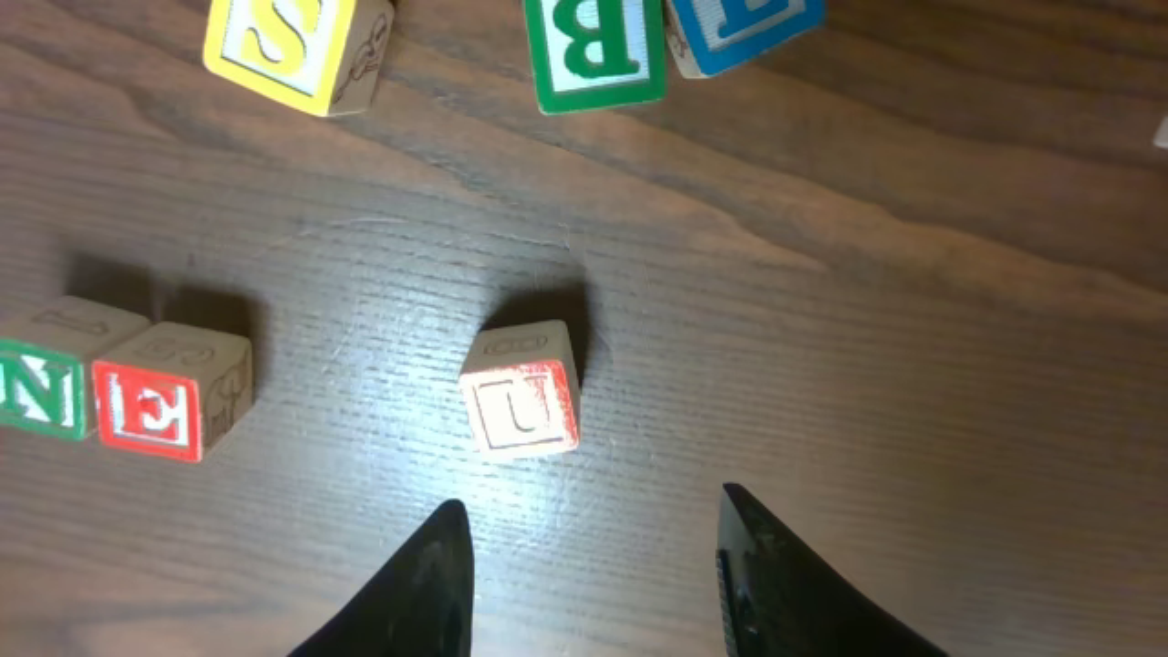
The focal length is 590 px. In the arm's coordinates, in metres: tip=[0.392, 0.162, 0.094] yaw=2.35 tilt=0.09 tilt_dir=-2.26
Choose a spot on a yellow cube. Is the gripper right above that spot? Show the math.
Yellow cube: at (298, 48)
Going straight down, the gripper lands at: (583, 327)
Gap right in the image ≈ -0.066 m
Gap up in the image ≈ 0.079 m
Image right, in the arm's axes = (cos(yaw), sin(yaw)) = (cos(2.35), sin(2.35)) = (-0.703, 0.711)
Image up, in the arm's axes = (-sin(yaw), cos(yaw)) = (-0.711, -0.703)
Move = gap right × image right + gap up × image up = -0.066 × (-0.703, 0.711) + 0.079 × (-0.711, -0.703) = (-0.010, -0.102) m
Target = tip + move = (0.392, 0.162) + (-0.010, -0.102) = (0.382, 0.060) m
Length of the move = √((-0.010)² + (-0.102)²) = 0.102 m
Lined up (within 0.02 m)? 0.102 ≥ 0.02, so no
